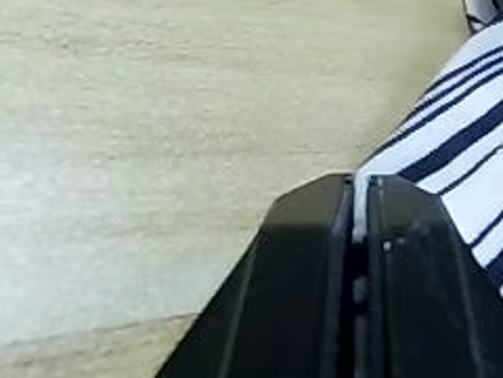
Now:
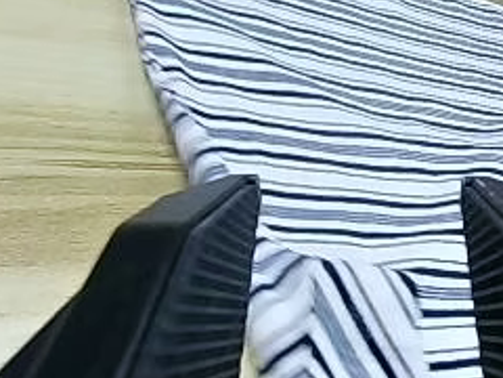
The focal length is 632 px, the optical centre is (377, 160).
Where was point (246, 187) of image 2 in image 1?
on the gripper
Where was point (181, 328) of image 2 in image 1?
on the gripper
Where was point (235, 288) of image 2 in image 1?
on the gripper
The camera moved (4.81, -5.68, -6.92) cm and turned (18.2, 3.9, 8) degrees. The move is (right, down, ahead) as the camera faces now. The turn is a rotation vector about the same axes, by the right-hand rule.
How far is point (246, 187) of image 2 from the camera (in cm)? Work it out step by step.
Match in image 1: it moves with the camera, so can't triangulate
Estimated depth ≈ 9.4 cm
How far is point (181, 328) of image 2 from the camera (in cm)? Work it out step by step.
Match in image 1: it moves with the camera, so can't triangulate
Estimated depth ≈ 6.7 cm
